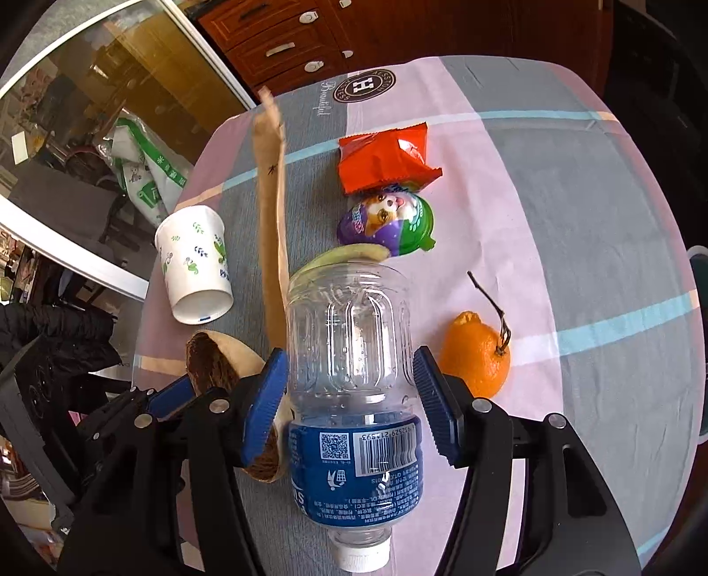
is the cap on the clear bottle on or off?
the white cap is on the bottle.
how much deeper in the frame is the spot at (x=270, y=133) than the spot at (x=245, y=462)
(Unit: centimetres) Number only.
8.7
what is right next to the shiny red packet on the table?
a purple and green egg-shaped item with a cartoon character on it is right next to the red packet.
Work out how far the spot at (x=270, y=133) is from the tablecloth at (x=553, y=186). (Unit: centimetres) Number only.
20.8
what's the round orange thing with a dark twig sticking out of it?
it looks like an orange fruit with its stem still on.
